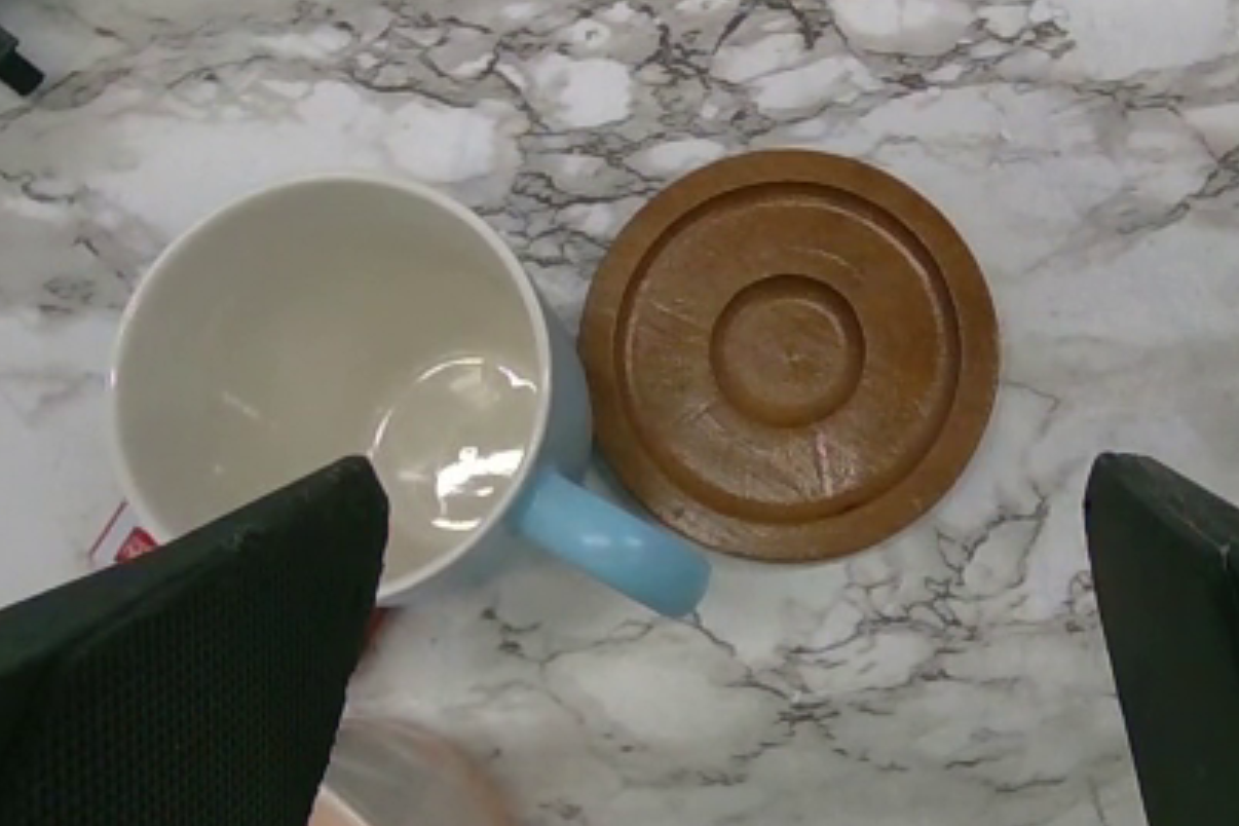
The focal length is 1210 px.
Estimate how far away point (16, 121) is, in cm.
34.2
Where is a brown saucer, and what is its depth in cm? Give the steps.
Location: (793, 355)
Edge pixels: (789, 152), (789, 559)
Size in the image = 559 - 152 = 407 px
Actual size ≈ 10.7 cm
Depth = focal length * actual size / size in the image = 1210 * 10.7 / 407 = 31.8 cm
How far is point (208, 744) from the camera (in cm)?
10.3
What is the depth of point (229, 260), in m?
0.24
